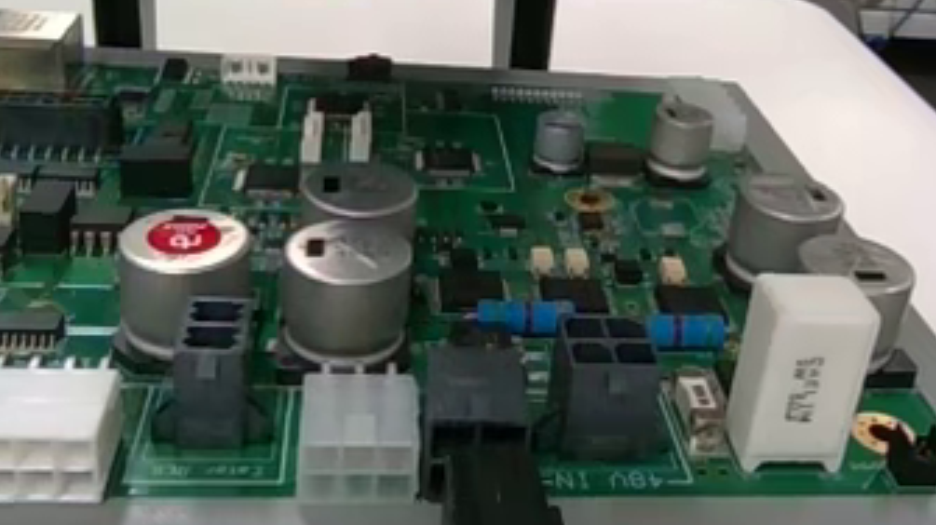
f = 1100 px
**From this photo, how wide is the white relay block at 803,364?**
15 millimetres

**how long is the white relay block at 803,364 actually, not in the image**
24 millimetres

